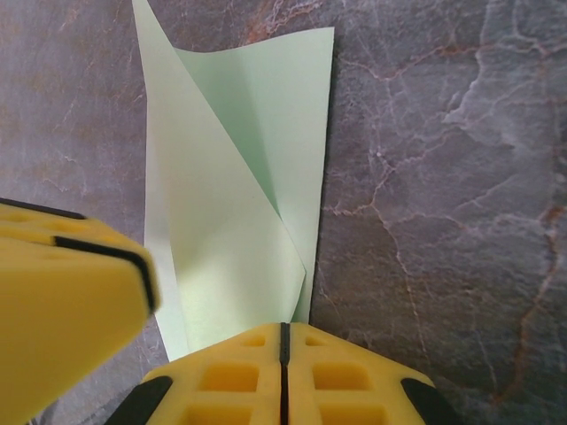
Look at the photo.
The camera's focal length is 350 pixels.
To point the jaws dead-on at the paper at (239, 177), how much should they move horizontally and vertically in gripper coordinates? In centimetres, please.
left: 1.4 centimetres and up: 3.7 centimetres
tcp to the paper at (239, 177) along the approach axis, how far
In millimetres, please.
26 millimetres
